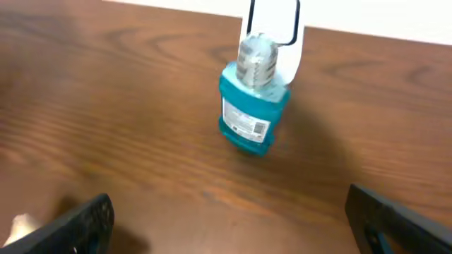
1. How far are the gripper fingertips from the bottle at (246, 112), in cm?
13.6 centimetres
